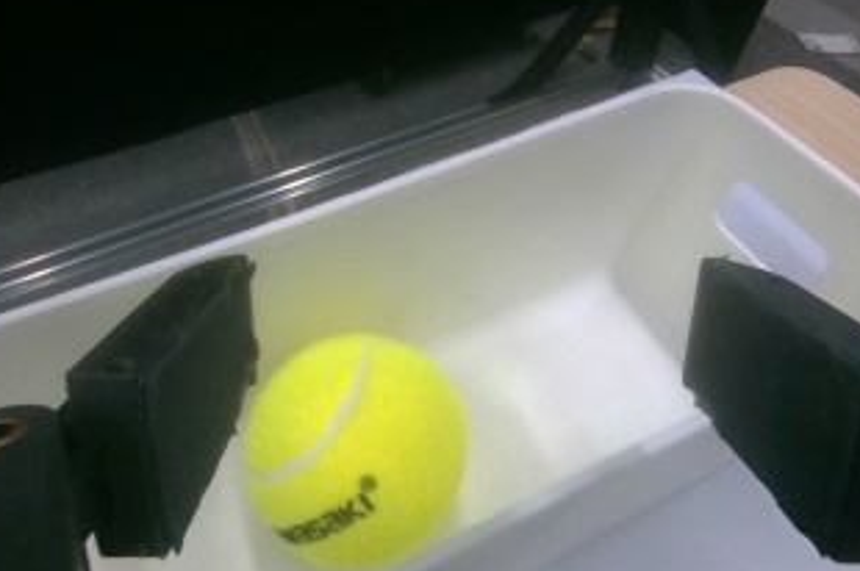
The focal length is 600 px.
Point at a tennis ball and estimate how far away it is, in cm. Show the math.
Location: (356, 450)
Edges: (245, 451), (467, 451)
Size in pixels = 467 - 245 = 222 px
Physical size ~ 6.2 cm
Depth = focal length * physical size / size in pixels = 600 * 6.2 / 222 = 16.8 cm
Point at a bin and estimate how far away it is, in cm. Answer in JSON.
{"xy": [797, 178], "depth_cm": 17.8}
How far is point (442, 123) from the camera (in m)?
1.360
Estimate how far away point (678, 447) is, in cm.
13.1
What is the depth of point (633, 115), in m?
0.194
